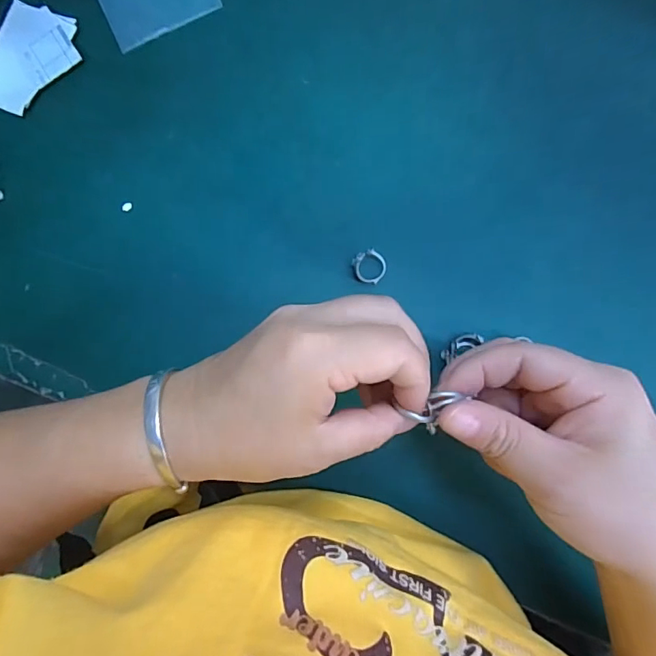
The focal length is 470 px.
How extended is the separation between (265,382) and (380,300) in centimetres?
6.4

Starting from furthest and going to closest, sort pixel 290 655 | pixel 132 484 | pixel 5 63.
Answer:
pixel 5 63 → pixel 132 484 → pixel 290 655

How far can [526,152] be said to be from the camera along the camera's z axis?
337 mm

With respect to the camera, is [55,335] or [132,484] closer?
[132,484]

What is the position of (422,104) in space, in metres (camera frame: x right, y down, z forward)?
(0.066, -0.160, 0.336)

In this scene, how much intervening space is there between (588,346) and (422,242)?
12.9 centimetres

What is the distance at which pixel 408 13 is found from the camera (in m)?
0.342

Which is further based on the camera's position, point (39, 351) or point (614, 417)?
point (39, 351)

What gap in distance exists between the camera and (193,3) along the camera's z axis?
32.9 cm

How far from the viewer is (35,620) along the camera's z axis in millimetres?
135

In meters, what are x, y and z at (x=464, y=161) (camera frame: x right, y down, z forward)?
(0.094, -0.117, 0.333)

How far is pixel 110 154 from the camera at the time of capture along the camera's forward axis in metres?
0.325

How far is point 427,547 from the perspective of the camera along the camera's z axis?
277mm

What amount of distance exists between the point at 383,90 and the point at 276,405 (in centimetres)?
25.9

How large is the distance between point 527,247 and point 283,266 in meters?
0.168

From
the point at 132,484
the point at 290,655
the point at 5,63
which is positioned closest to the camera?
the point at 290,655

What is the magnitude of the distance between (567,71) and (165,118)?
0.287m

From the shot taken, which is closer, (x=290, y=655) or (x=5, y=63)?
(x=290, y=655)

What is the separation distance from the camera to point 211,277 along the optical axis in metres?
0.321

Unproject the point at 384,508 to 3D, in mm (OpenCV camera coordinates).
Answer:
(35, 116, 313)

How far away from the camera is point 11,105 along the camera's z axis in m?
0.316

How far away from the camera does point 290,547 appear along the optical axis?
194mm
